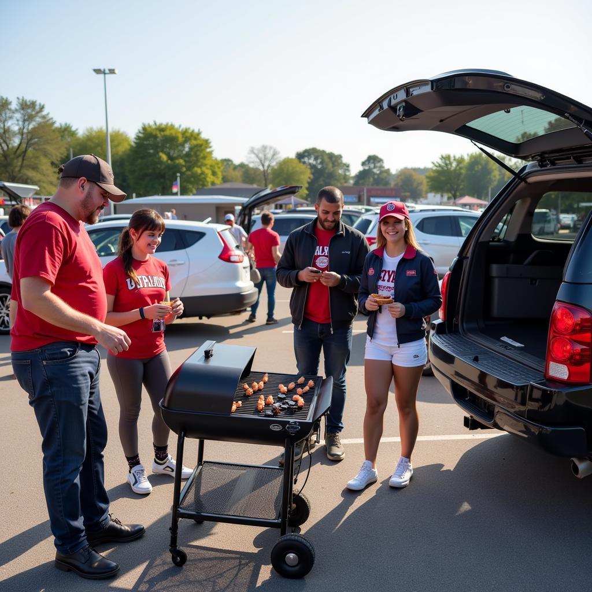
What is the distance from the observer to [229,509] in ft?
10.9

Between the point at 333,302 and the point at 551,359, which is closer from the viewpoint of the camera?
the point at 551,359

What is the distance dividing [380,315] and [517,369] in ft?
3.12

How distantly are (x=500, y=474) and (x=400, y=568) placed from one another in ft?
5.10

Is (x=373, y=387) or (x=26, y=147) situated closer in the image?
(x=373, y=387)

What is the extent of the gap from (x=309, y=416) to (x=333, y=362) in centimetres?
158

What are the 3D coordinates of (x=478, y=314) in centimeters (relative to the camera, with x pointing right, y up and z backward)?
(149, -15, -479)

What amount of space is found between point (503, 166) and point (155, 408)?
314cm

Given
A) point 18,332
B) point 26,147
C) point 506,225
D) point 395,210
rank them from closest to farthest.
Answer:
point 18,332 → point 395,210 → point 506,225 → point 26,147

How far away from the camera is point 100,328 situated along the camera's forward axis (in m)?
2.87

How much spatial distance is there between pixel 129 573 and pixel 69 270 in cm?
161

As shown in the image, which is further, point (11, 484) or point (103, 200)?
point (11, 484)

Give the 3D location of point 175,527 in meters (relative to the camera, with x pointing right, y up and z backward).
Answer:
(-0.64, -1.22, -3.10)

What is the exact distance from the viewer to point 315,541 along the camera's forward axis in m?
3.40

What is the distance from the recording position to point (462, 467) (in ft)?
14.6

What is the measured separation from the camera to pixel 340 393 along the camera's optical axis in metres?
4.63

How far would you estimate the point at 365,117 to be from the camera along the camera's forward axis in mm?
4230

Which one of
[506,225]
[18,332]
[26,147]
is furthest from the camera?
[26,147]

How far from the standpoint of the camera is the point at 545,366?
10.7 ft

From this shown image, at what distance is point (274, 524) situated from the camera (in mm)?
3111

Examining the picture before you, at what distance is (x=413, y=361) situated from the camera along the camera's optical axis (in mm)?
3979

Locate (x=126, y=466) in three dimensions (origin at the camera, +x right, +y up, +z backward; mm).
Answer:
(-1275, -1279, -4414)

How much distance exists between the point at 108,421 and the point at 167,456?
1.33 metres
